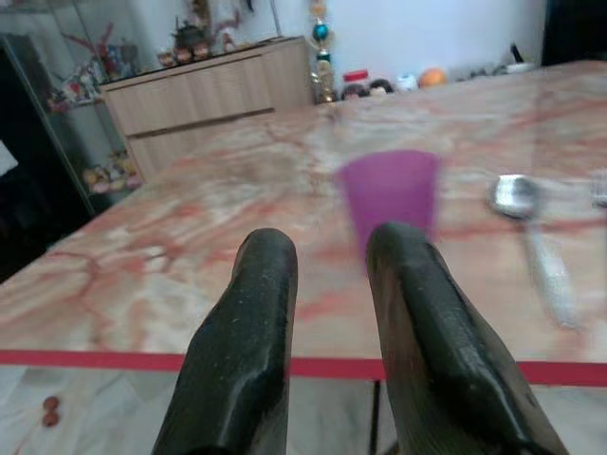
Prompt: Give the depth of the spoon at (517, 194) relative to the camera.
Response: 33 cm

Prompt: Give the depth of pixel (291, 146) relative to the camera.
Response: 69 cm

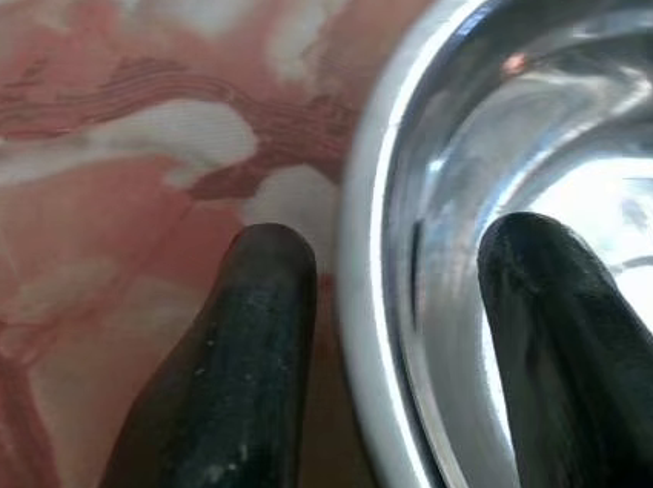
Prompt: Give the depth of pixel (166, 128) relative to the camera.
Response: 14 cm

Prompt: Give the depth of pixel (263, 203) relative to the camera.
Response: 13 cm

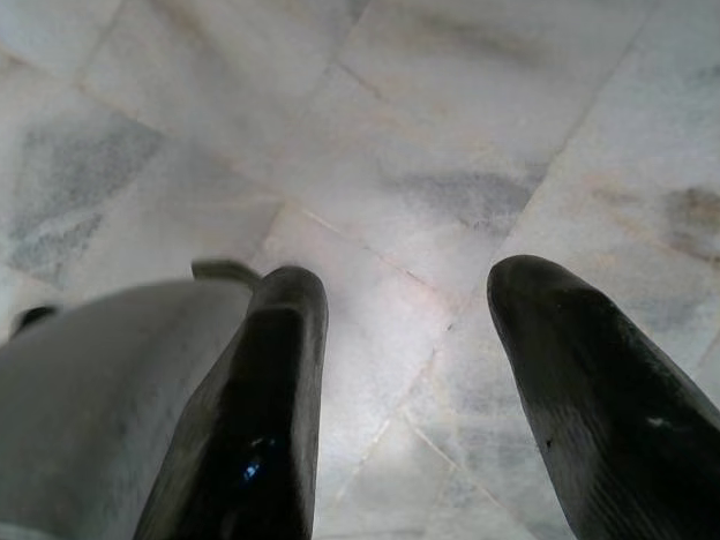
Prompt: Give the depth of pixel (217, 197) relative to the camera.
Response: 60 cm

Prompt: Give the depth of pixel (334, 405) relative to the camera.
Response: 62 cm

